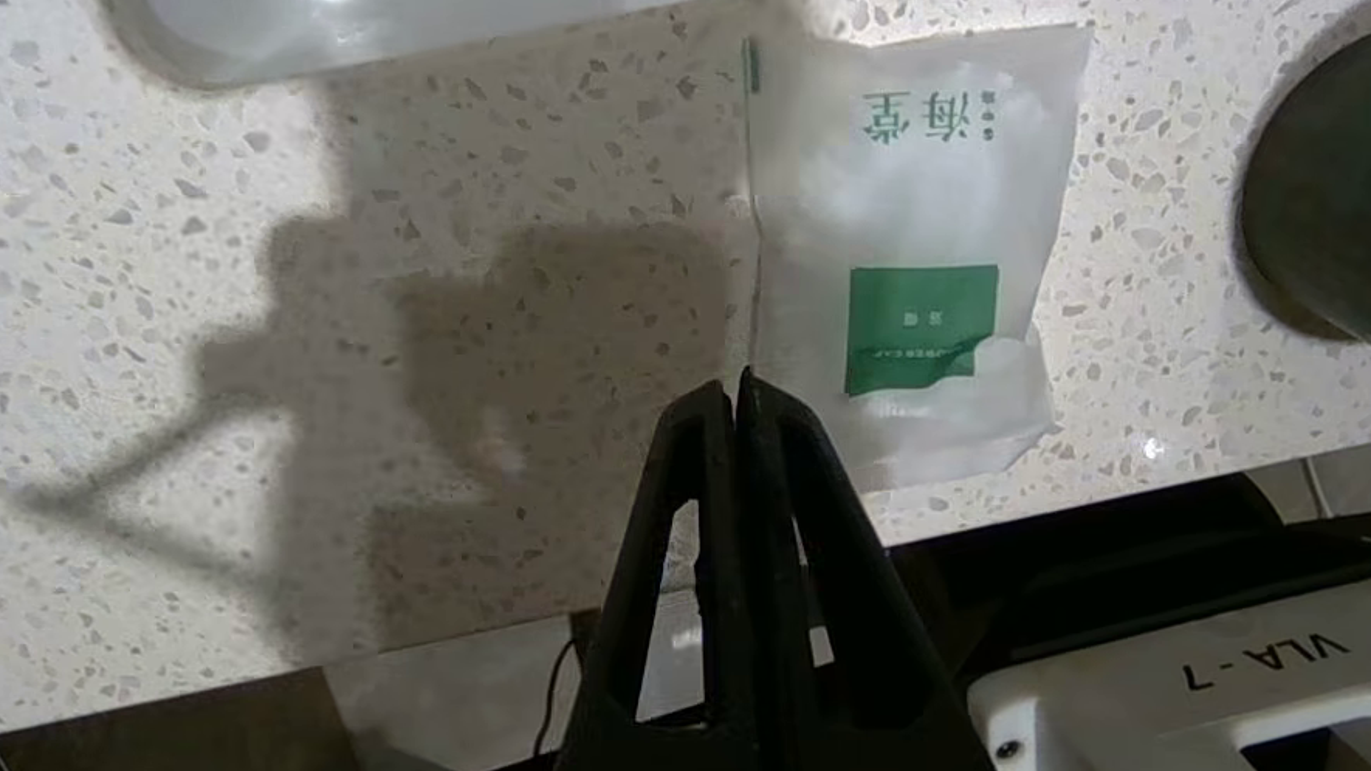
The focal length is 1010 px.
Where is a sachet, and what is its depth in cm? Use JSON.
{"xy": [913, 231], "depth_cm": 19.2}
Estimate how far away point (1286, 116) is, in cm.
20.6
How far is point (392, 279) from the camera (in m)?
0.202
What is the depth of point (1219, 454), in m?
0.247
